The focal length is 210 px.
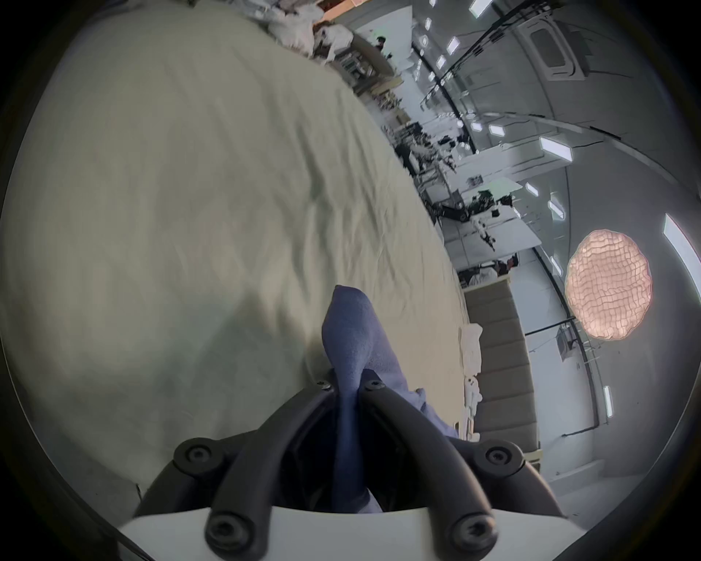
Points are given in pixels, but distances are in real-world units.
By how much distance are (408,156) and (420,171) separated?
0.473 metres

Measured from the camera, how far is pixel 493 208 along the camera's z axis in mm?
2218

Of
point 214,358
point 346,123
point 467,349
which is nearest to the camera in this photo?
point 214,358

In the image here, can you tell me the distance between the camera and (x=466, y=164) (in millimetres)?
4731

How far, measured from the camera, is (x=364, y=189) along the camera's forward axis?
35.3 cm

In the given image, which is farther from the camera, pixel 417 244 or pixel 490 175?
pixel 490 175

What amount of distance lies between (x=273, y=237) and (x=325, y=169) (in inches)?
6.08

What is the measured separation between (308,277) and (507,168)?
6972 mm

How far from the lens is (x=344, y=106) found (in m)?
0.456

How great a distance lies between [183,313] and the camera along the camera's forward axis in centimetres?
9.1

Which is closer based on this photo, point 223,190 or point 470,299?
point 223,190

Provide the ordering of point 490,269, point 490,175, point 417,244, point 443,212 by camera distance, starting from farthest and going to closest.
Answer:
point 490,175, point 490,269, point 443,212, point 417,244

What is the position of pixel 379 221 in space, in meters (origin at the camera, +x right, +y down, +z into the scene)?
(0.052, -0.109, 0.366)

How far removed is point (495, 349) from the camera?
97.6 centimetres

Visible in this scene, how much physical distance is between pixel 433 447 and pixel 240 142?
0.246 m

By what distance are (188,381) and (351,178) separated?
1.112 feet

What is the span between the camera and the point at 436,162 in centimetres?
340.3

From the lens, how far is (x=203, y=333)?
0.098m

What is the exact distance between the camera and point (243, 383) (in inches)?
4.29

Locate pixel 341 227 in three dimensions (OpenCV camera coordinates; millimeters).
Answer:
(-12, -66, 252)

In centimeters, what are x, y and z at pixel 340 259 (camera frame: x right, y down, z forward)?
(-1.2, -2.4, 23.1)

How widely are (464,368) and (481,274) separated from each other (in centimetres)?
313.5
